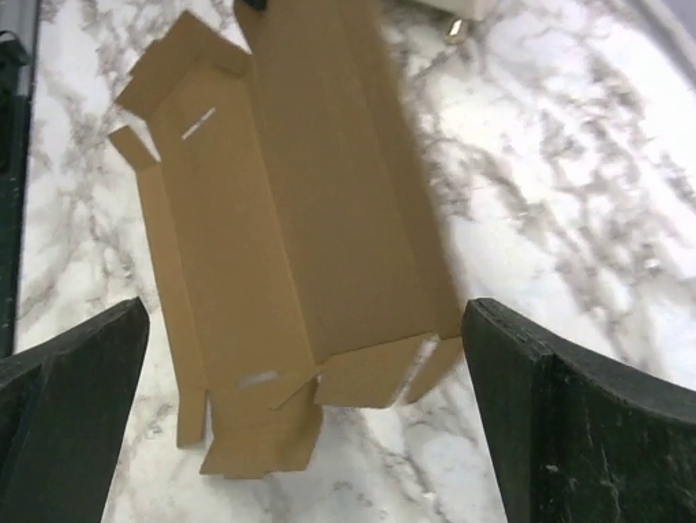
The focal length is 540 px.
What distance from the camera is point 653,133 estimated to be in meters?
0.549

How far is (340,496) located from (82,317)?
0.265m

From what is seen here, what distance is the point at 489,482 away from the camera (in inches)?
15.74

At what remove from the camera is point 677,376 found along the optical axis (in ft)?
1.428

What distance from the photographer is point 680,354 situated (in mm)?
444

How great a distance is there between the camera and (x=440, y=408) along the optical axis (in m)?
0.425

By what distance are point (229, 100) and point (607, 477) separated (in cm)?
34.8

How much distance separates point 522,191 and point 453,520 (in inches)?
11.67

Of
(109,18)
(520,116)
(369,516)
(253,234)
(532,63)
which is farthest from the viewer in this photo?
(109,18)

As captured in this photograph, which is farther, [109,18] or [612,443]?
[109,18]

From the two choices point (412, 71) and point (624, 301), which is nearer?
point (624, 301)

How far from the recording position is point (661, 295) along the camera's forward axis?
46.7 centimetres

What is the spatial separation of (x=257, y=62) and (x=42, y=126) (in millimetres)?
378

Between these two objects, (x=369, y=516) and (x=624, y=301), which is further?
(x=624, y=301)

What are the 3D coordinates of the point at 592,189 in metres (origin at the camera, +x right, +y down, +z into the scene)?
(0.234, -0.070, 0.519)

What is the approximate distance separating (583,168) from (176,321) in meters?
0.408

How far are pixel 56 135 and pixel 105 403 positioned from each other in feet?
1.751

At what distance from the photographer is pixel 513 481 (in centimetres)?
11.8

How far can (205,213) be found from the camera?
0.411m

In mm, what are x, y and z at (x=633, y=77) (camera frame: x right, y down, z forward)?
(312, -201, 586)

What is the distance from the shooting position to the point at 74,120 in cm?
56.6

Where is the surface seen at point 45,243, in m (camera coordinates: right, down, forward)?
(-0.286, -0.017, 0.496)

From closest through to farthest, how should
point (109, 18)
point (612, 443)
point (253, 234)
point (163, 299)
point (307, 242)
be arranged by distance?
point (612, 443) < point (307, 242) < point (253, 234) < point (163, 299) < point (109, 18)
